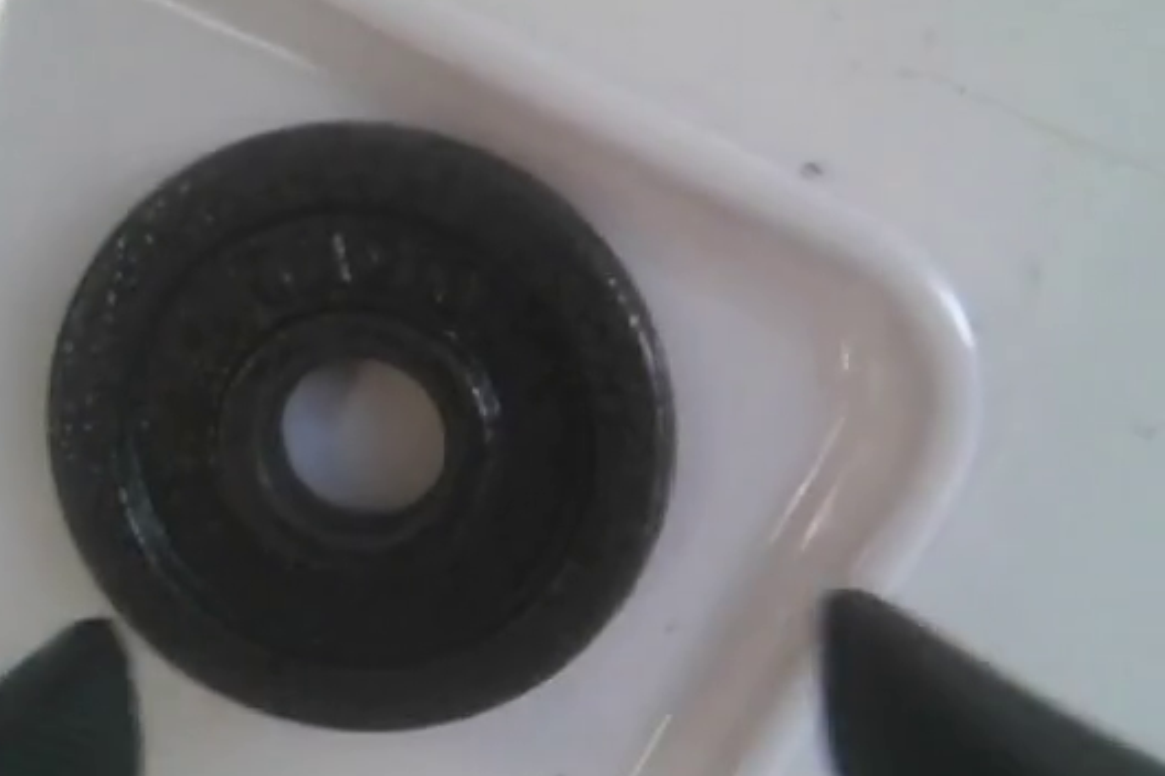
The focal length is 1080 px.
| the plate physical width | 0.091 m |
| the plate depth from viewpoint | 0.154 m |
